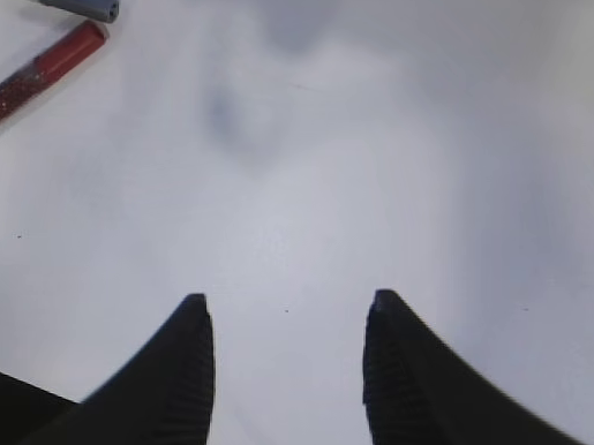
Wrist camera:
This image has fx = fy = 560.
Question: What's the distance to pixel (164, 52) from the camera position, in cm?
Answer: approx. 26.7 cm

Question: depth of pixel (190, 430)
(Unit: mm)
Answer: approx. 98 mm

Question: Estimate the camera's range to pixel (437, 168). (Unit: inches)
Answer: approx. 10.9 in

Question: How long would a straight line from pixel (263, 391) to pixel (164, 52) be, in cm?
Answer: approx. 18.7 cm

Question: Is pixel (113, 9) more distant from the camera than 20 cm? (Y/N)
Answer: Y

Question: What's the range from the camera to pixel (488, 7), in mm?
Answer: approx. 254 mm

